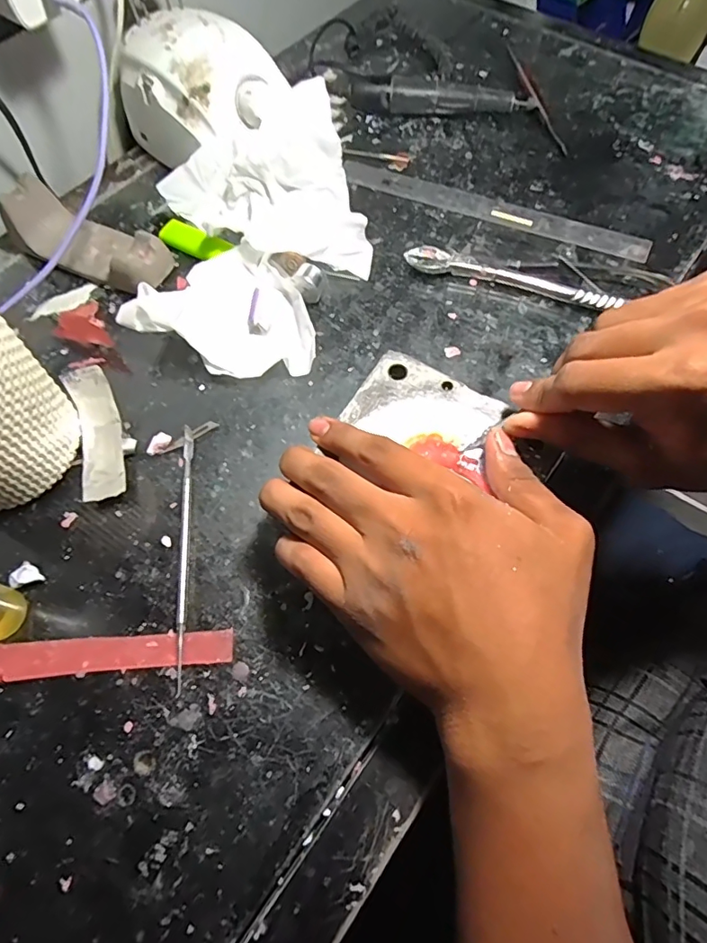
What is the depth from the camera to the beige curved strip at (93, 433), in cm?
31.1
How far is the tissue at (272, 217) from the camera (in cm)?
36.4
